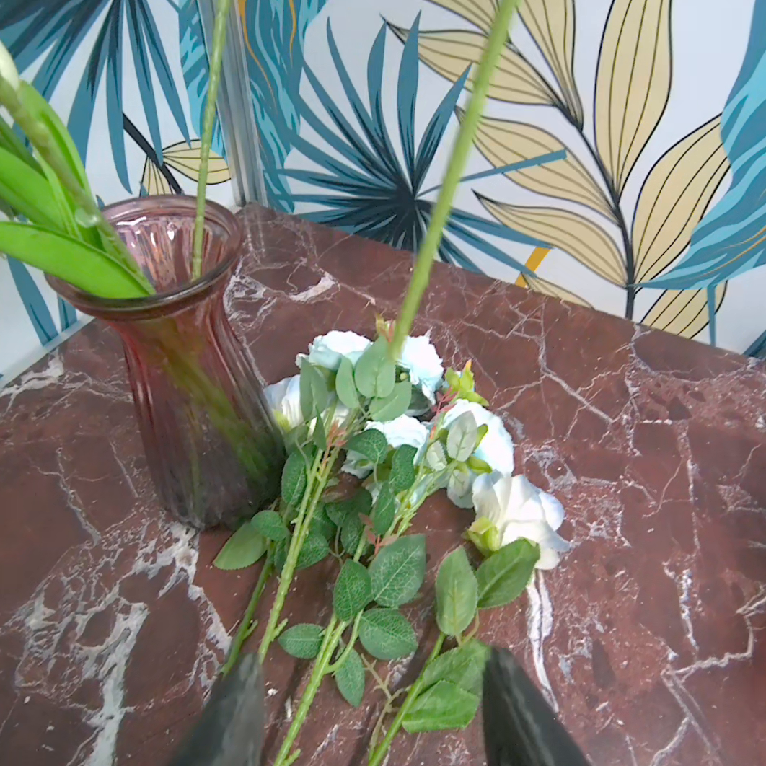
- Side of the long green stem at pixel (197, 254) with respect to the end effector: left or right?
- Left
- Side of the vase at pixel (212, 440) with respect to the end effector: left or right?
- Left
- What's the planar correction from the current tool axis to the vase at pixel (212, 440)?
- Left: 11 cm, then down: 8 cm
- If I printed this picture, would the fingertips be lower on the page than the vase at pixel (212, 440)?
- Yes
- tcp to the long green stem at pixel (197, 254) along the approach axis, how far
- 23 cm
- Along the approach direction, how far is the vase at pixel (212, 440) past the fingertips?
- 21 cm
